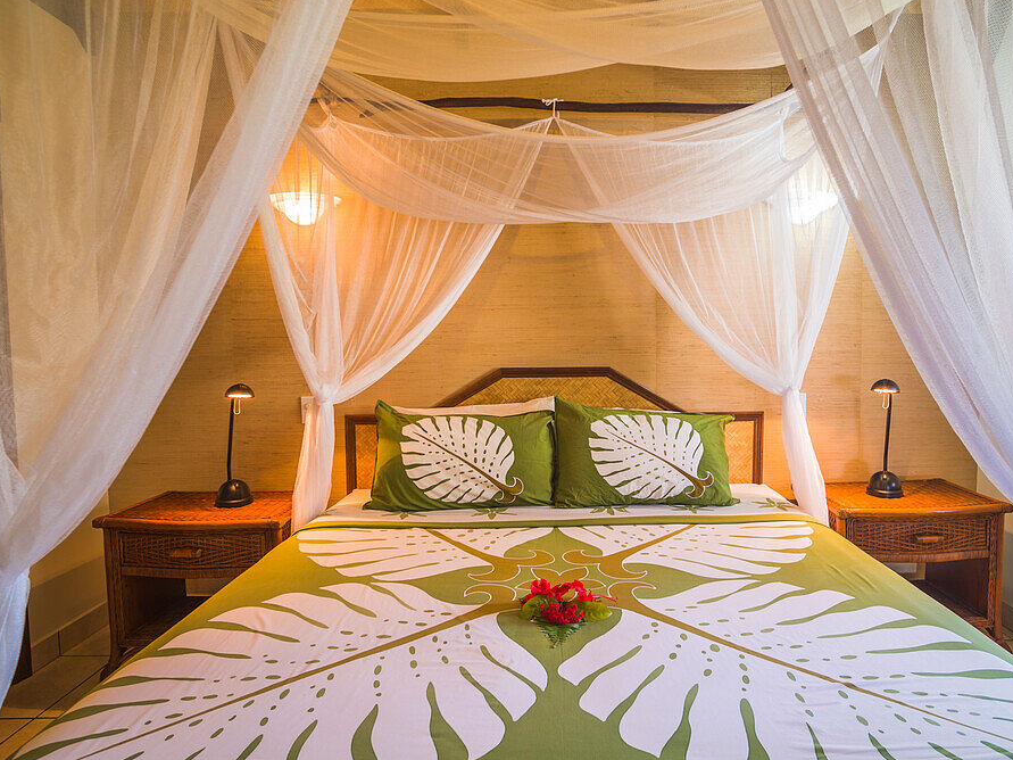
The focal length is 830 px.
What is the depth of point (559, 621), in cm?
201.0
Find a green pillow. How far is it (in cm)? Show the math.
Position in the image: (459, 461)
Edge pixels: (375, 463), (550, 459)
Apparent span = sqrt((550 - 375)^2 + (463 - 459)^2) = 175 px
Real span ≈ 62.0 cm
Depth = focal length * real span / apparent span = 830 * 62.0 / 175 = 294.1 cm
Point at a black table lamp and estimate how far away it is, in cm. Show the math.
Position in the image: (885, 476)
Edge pixels: (885, 497), (886, 379)
Apparent span = sqrt((886 - 885)^2 + (497 - 379)^2) = 118 px
Real span ≈ 44.3 cm
Depth = focal length * real span / apparent span = 830 * 44.3 / 118 = 311.6 cm
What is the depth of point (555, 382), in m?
3.308
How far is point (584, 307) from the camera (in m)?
3.330
